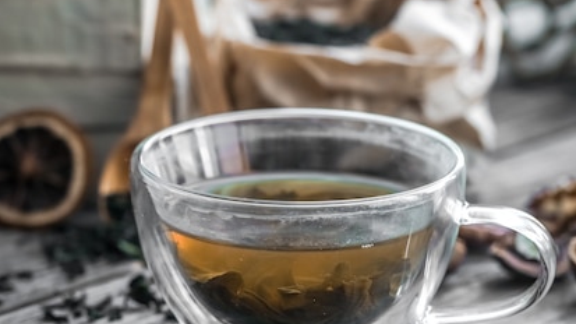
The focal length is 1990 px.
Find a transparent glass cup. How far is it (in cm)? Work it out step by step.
Position in the image: (308, 247)
Edge pixels: (137, 222), (551, 256)
Size in the image = √((551 − 137)² + (256 − 222)²) = 415 px
Actual size ≈ 12.9 cm
Depth = focal length × actual size ÷ size in the image = 1990 × 12.9 ÷ 415 = 61.9 cm
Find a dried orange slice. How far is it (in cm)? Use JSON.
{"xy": [29, 168], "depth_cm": 76.8}
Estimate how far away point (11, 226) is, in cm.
76.3
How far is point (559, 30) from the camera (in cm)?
99.8
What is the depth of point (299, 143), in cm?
67.4
